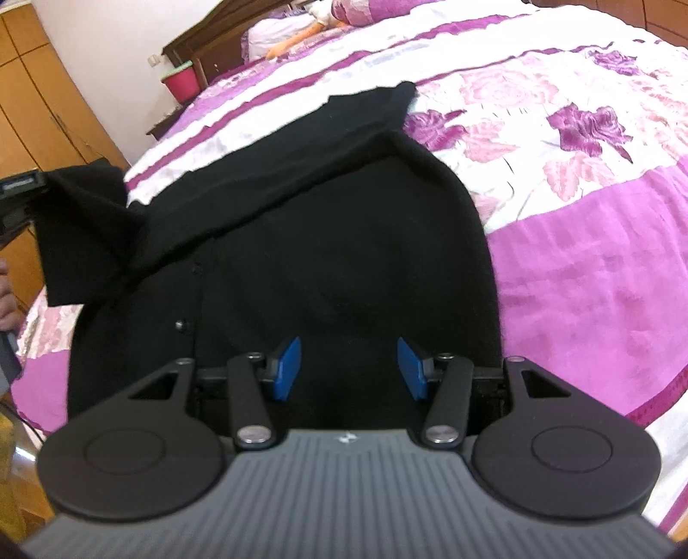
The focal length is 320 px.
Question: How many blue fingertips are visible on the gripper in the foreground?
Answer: Two blue fingertips.

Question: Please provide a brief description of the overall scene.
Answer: The photograph shows a bedroom in which a dark garment is spread out on a bed with floral and striped bedding. A gripper with blue-tipped fingers occupies the foreground, while part of another device at the left holds a portion of the garment. A wooden headboard, wooden cabinetry and a reddish-pink container are visible in the background.

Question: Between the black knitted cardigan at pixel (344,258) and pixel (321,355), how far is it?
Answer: ~64 millimetres

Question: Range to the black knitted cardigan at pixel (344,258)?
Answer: ~205 millimetres

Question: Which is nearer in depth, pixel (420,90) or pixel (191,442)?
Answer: pixel (191,442)

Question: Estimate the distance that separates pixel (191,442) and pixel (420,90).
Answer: ~392 millimetres

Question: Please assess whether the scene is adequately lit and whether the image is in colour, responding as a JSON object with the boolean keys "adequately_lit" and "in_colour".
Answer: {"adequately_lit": true, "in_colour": true}

